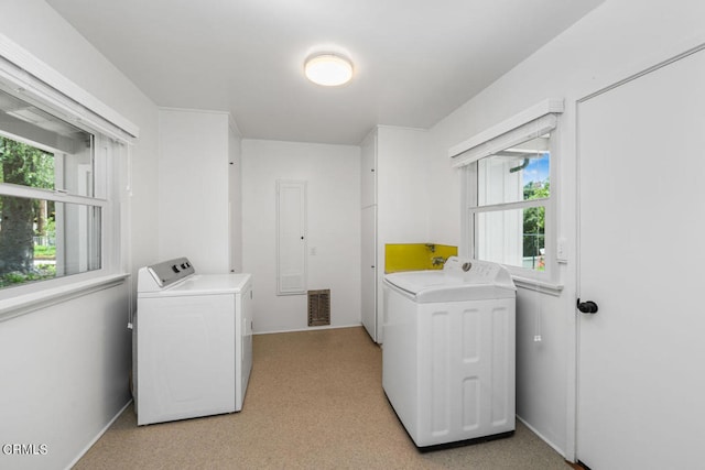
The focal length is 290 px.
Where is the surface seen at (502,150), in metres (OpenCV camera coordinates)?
(1.09, -0.62, 2.08)

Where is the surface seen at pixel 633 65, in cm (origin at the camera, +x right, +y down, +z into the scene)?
(126, -76, 128)

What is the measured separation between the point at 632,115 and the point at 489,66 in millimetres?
993

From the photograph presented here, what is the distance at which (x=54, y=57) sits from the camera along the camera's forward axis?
150cm

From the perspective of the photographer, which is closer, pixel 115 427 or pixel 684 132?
pixel 684 132

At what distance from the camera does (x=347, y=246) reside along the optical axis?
3.88 meters

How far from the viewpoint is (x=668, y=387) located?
120 centimetres

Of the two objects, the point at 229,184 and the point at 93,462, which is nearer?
the point at 93,462

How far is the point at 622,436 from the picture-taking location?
1363 millimetres

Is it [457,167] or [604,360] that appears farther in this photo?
[457,167]

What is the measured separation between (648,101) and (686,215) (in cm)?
52

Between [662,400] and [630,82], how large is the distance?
1.41 metres

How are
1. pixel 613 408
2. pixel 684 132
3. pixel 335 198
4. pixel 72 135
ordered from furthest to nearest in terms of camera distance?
pixel 335 198 > pixel 72 135 > pixel 613 408 > pixel 684 132

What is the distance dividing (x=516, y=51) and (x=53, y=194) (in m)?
2.85

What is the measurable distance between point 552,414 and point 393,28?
2458mm

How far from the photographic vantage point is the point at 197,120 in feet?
8.96

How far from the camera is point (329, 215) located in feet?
12.6

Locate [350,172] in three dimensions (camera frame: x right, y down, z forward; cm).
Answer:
(-2, -85, 387)

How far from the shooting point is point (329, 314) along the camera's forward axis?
382 cm

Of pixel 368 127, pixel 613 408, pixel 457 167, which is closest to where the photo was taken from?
pixel 613 408

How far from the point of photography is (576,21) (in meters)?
1.55

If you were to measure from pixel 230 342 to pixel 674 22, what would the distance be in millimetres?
2855

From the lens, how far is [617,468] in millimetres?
1387
